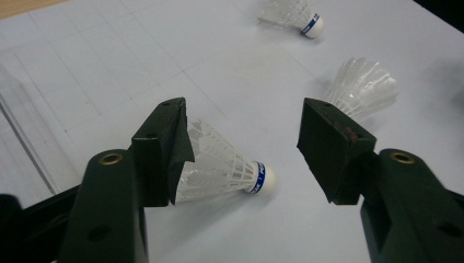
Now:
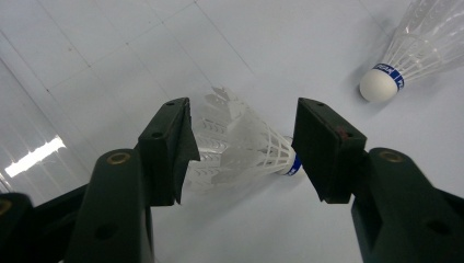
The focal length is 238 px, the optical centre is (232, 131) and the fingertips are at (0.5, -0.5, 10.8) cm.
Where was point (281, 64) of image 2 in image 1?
[249, 111]
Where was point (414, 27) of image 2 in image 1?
[340, 82]
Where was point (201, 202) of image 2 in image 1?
[181, 220]
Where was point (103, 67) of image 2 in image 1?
[111, 114]
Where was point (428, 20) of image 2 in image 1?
[348, 77]
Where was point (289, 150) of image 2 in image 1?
[253, 168]
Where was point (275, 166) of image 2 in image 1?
[241, 180]
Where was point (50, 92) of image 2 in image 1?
[68, 133]
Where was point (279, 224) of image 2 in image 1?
[253, 240]
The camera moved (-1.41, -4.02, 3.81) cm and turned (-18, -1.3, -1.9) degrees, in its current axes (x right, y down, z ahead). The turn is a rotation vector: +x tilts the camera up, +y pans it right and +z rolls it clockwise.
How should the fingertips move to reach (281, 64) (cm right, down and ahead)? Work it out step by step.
Match in image 1: (249, 111)
Lens distortion: small
Corrected for the turn = (249, 111) rotated by (18, 1.3, 1.9) degrees = (258, 32)
Disparity in y = 32 − 64 = -32 px
Pixels from centre = 32 − 131 = -99 px
Depth = (focal length × move down − pixels from centre × move ahead) ÷ disparity = (238 × (-4.02) − (-99) × 3.81) ÷ (-32) = (-956.76 − (-377.19)) ÷ (-32) = -579.57 ÷ (-32) = 18.1 cm
Right of the camera = (x − centre x) × depth ÷ focal length = (281 − 232) × 18.1 ÷ 238 = 3.7 cm
Down from the camera = (y − centre y) × depth ÷ focal length = (64 − 131) × 18.1 ÷ 238 = -5.1 cm
From the fingertips = (right, down, depth) − fingertips = (3.7, -5.1, 18.1) − (0.5, -0.5, 10.8) = (3.2, -4.6, 7.3) cm
Between the fingers? no
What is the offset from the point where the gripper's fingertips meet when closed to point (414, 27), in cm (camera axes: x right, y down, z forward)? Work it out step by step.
Match in image 1: (340, 82)
Lens distortion: small
Corrected for the turn = (340, 82) rotated by (18, 1.3, 1.9) degrees = (364, -1)
Disparity in x = 364 − 414 = -50 px
Pixels from centre = 364 − 232 = 132 px
Depth = (focal length × move right − pixels from centre × move ahead) ÷ disparity = (238 × (-1.41) − 132 × 3.81) ÷ (-50) = (-335.58 − 502.92) ÷ (-50) = -838.5 ÷ (-50) = 16.8 cm
Right of the camera ≈ 13.0 cm
Down from the camera ≈ -7.4 cm
From the fingertips = (right, down, depth) − fingertips = (13.0, -7.4, 16.8) − (0.5, -0.5, 10.8) = (12.5, -6.9, 6.0) cm
Between the fingers? no
